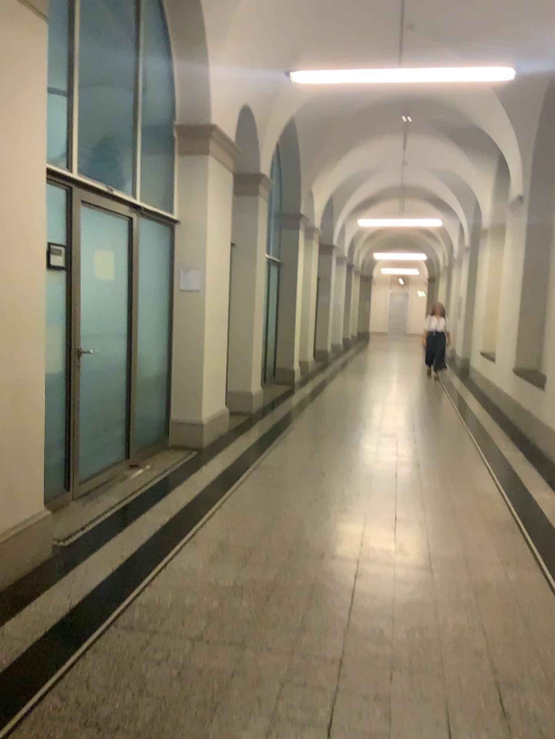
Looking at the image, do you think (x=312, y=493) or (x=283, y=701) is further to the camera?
(x=312, y=493)

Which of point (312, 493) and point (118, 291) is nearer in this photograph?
point (312, 493)

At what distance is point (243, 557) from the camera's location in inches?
133

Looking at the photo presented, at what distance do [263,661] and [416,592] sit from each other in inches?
38.1

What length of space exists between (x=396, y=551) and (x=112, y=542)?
1.62 metres

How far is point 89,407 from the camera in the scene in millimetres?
4559

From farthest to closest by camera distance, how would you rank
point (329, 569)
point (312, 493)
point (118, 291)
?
point (118, 291) → point (312, 493) → point (329, 569)

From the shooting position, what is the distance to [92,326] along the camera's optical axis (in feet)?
14.9

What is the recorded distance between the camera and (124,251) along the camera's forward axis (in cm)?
496

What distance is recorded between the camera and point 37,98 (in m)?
2.95

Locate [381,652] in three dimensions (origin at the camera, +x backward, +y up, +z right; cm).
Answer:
(-251, -119, 43)

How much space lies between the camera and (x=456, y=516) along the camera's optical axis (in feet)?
13.6

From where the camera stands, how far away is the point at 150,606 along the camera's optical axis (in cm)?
280

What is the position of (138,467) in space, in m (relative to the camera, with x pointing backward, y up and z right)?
(-4.95, -0.86, -1.11)

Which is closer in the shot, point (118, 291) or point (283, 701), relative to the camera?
point (283, 701)

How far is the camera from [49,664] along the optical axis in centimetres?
233

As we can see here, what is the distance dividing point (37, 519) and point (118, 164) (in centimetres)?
302

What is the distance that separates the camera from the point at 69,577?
3055 millimetres

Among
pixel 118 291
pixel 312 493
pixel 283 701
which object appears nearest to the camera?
pixel 283 701

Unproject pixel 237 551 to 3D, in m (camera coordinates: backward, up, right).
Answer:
(-3.44, -1.07, -0.22)

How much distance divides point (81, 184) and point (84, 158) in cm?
38

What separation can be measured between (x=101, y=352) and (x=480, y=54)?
3.39m

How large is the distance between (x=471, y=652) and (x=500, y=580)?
779mm
